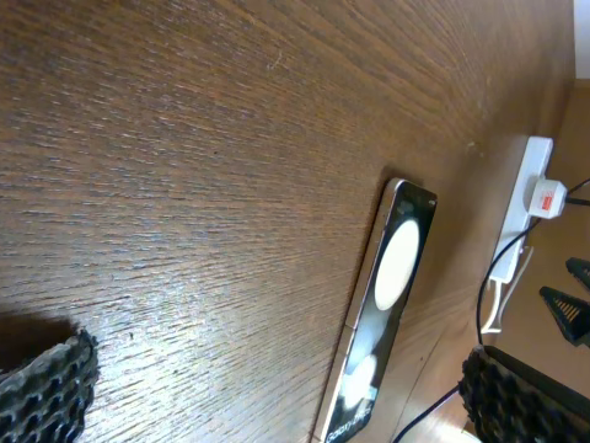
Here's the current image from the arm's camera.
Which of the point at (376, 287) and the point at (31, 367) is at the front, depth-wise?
the point at (31, 367)
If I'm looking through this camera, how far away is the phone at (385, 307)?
about 240mm
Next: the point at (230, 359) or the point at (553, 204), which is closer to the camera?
the point at (230, 359)
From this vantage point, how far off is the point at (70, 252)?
about 90mm
